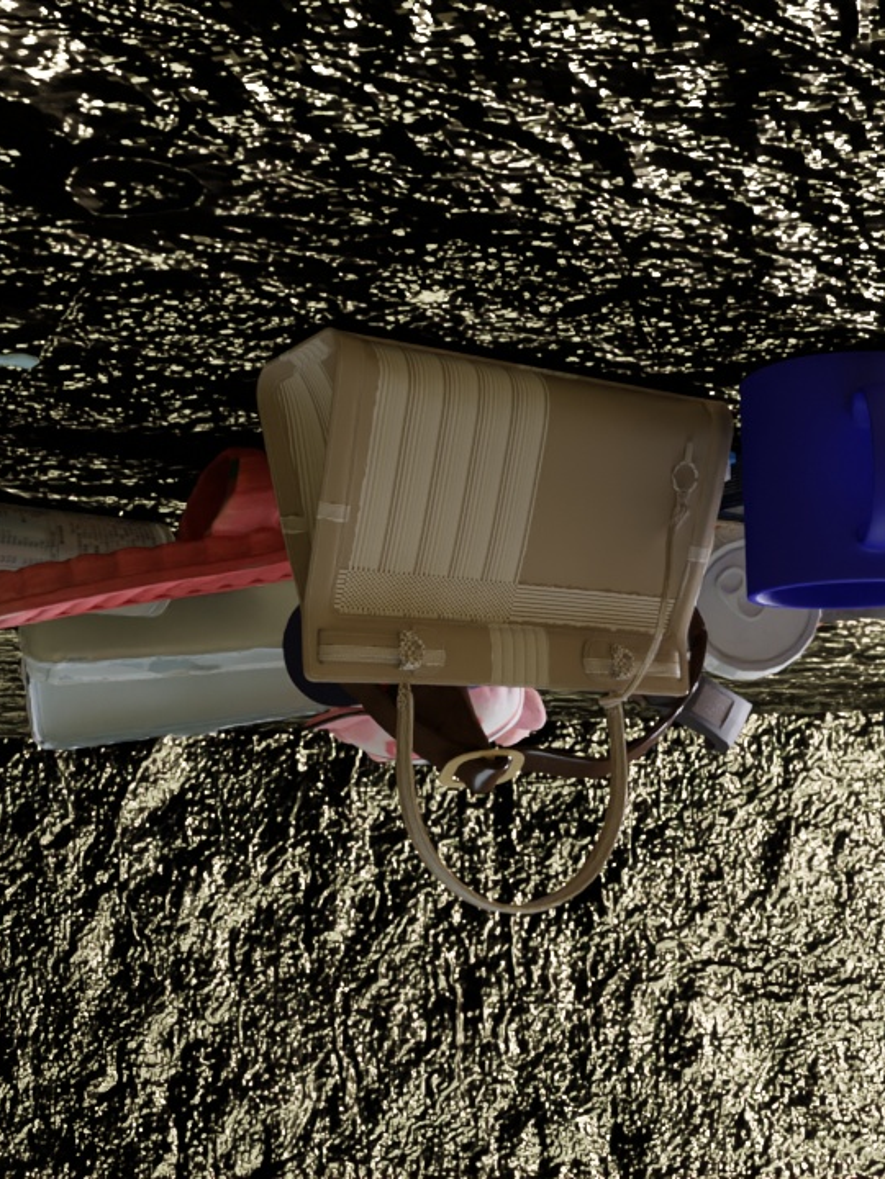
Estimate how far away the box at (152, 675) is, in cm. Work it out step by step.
Opposite edges: (25, 693), (282, 650)
Physical span across the view ≈ 16.8 cm
Span in pixels = √((282 − 25)² + (693 − 650)²) = 261 px
Focal length ≈ 1500 px
Distance from the camera = focal length × physical span ÷ span in pixels = 1500 × 16.8 ÷ 261 = 96.6 cm
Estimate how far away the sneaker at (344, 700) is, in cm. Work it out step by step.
Opposite edges: (283, 659), (704, 667)
Physical span across the view ≈ 21.8 cm
Span in pixels = √((704 − 283)² + (667 − 659)²) = 421 px
Distance from the camera = focal length × physical span ÷ span in pixels = 1500 × 21.8 ÷ 421 = 77.7 cm
